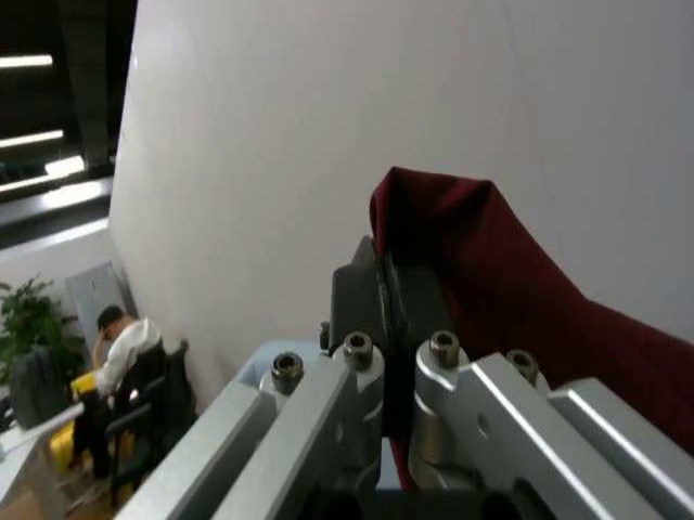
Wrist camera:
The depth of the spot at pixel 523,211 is 0.521 m.
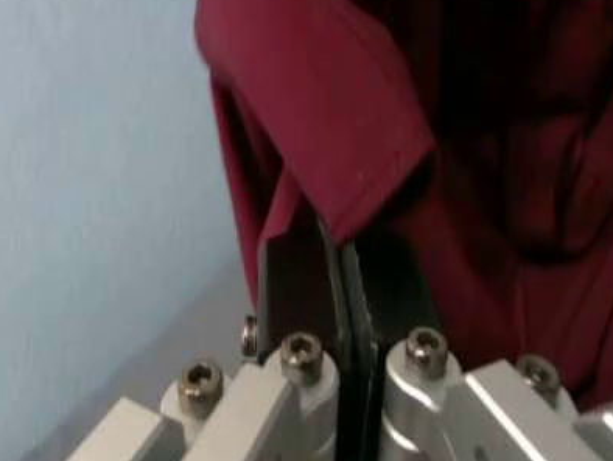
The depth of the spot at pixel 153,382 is 0.529 m.
